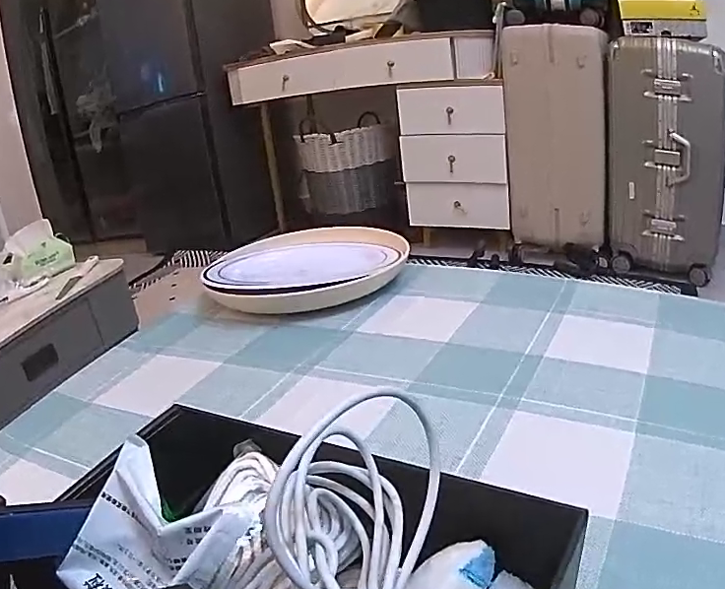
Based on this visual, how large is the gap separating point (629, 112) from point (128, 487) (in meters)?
1.713

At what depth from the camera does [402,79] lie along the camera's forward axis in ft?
6.071

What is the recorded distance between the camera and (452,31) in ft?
5.841

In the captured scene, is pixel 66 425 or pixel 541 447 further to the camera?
pixel 66 425

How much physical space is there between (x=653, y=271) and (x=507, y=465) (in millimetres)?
1604

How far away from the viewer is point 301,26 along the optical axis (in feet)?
7.839

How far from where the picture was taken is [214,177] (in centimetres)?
225.7

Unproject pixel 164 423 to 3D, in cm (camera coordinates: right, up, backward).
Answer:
(-8.2, -5.0, -23.8)

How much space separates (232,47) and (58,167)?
47.80 inches

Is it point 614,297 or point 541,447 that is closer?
point 541,447

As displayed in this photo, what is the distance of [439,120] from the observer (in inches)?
73.19

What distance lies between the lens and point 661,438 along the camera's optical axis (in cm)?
30.2

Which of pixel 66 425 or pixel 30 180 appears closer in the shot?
pixel 66 425

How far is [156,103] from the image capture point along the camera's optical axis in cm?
225.0

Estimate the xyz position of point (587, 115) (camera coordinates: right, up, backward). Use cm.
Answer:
(62.8, 55.1, -162.8)

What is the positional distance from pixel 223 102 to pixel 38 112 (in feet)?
4.052

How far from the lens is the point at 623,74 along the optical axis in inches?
60.26
